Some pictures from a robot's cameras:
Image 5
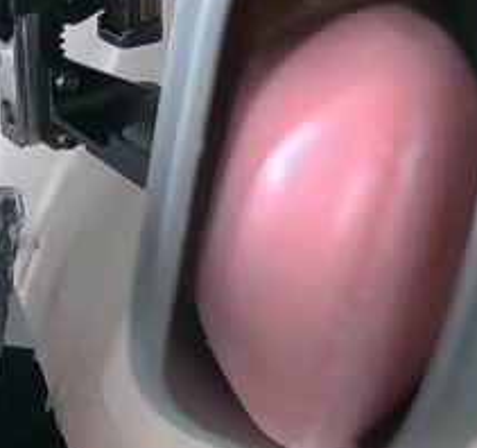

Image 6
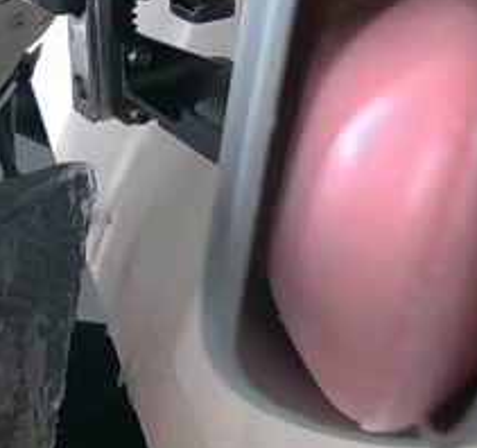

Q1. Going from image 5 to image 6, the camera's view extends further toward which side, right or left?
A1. left

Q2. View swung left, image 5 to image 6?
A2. yes

